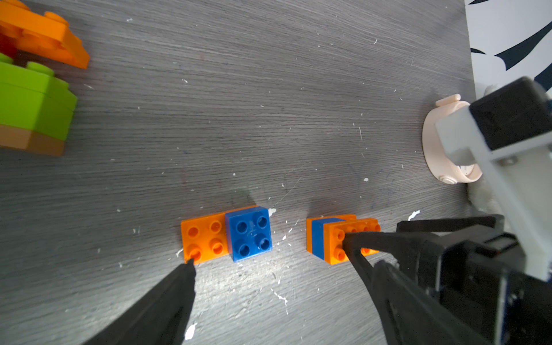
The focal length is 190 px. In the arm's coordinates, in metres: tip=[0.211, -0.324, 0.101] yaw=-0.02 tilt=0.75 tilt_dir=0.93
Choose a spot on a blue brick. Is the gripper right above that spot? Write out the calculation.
Blue brick: pixel (248, 223)
Going straight down, the gripper lands at: (245, 248)
Error right in the image ≈ 0.002 m
Error up in the image ≈ 0.017 m
Image right, in the arm's axes = (cos(yaw), sin(yaw)) = (cos(-0.02), sin(-0.02)) = (1.000, -0.020)
Image up, in the arm's axes = (-sin(yaw), cos(yaw)) = (0.020, 1.000)
Move = error right × image right + error up × image up = 0.002 × (1.000, -0.020) + 0.017 × (0.020, 1.000) = (0.002, 0.017) m
New position = tip + move = (0.211, -0.324) + (0.002, 0.017) = (0.213, -0.307) m
Length of the move = √(0.002² + 0.017²) = 0.017 m
Lined up (within 0.02 m)? 0.017 < 0.02, so yes
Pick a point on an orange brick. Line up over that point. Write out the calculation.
Orange brick: pixel (336, 230)
Going straight down, the gripper lands at: (245, 248)
Error right in the image ≈ 0.078 m
Error up in the image ≈ 0.008 m
Image right, in the arm's axes = (cos(yaw), sin(yaw)) = (cos(-0.02), sin(-0.02)) = (1.000, -0.020)
Image up, in the arm's axes = (-sin(yaw), cos(yaw)) = (0.020, 1.000)
Move = error right × image right + error up × image up = 0.078 × (1.000, -0.020) + 0.008 × (0.020, 1.000) = (0.078, 0.006) m
New position = tip + move = (0.211, -0.324) + (0.078, 0.006) = (0.289, -0.318) m
Length of the move = √(0.078² + 0.006²) = 0.078 m
Lined up to begin with (within 0.02 m)? 0.078 ≥ 0.02, so no
